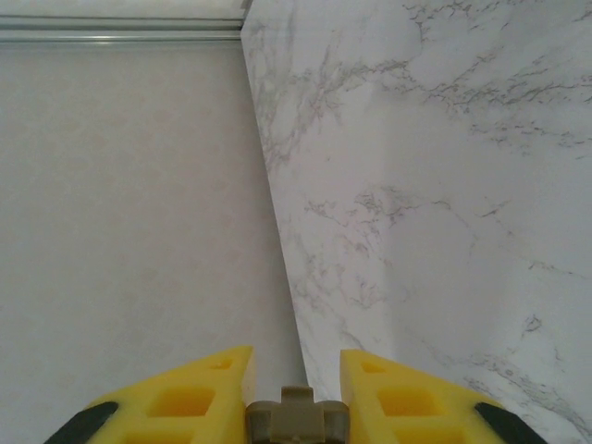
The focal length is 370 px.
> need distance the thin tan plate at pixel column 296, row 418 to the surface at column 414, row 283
10.2 in
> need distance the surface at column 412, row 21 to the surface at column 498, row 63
3.3 in
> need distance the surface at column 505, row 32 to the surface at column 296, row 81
11.7 in
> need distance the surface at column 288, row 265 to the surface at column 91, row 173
14.3 in
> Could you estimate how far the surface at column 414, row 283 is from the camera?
12.5 in
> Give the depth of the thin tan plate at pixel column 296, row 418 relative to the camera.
3.1 in
